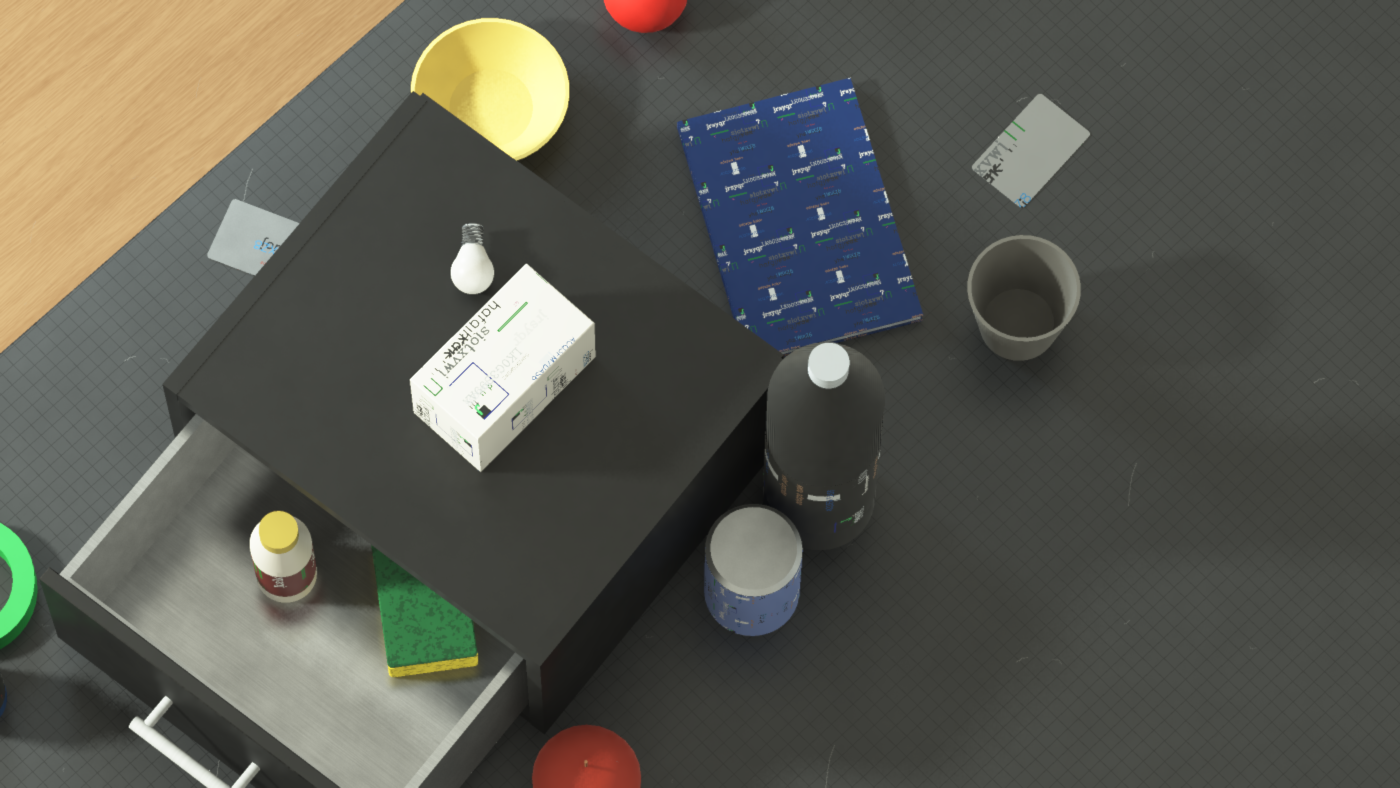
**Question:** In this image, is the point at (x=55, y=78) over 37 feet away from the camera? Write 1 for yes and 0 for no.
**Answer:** 0

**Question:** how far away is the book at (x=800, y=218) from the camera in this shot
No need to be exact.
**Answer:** 16 feet

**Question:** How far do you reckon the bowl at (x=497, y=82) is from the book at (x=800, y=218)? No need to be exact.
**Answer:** 1 foot

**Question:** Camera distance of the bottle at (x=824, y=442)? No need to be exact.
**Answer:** 15 feet

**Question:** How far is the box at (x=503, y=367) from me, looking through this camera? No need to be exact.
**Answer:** 15 feet

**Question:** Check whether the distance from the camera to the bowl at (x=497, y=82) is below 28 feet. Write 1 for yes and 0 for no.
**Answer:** 1

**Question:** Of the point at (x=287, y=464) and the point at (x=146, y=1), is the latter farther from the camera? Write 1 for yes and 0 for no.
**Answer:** 1

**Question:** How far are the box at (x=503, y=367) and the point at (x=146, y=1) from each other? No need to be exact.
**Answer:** 4 feet

